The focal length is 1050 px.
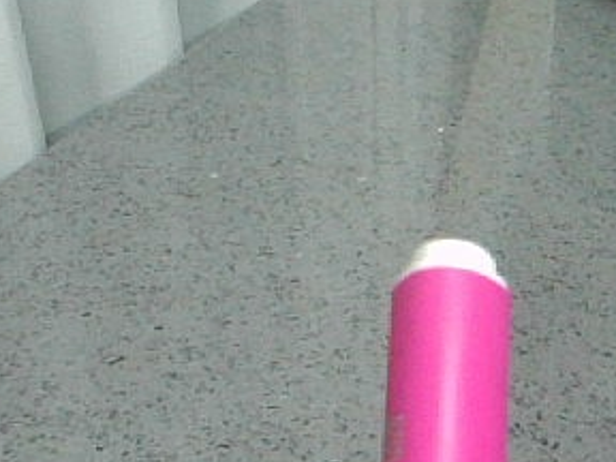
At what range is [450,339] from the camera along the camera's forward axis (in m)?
0.115

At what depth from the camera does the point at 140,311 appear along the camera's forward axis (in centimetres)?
39.2

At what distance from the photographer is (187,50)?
2.083ft

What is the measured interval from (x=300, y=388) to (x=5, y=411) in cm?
9.3

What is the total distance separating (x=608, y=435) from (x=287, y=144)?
0.222m

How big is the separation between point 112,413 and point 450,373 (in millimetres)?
251

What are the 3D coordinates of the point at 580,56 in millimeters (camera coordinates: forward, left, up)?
(566, -148, 95)

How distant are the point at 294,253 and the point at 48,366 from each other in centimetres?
10.2

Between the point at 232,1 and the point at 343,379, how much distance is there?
0.350 meters

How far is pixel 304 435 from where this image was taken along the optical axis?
335 mm

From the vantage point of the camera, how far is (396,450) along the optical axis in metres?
0.112

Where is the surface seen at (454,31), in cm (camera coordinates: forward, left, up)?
(59.6, -8.3, 11.3)

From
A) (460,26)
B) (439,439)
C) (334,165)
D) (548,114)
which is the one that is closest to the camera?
(439,439)

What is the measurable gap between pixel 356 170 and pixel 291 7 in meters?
0.189

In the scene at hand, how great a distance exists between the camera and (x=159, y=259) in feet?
1.377

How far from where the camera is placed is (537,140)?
1.602 ft

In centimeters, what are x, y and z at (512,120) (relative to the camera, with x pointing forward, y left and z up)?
(50.5, -9.8, 5.4)

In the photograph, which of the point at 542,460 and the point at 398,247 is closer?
the point at 542,460

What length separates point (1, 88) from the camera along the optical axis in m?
0.485

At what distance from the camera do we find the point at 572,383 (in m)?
0.346

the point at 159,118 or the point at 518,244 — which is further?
the point at 159,118

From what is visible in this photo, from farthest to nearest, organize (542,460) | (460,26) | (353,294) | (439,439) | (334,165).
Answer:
(460,26) → (334,165) → (353,294) → (542,460) → (439,439)
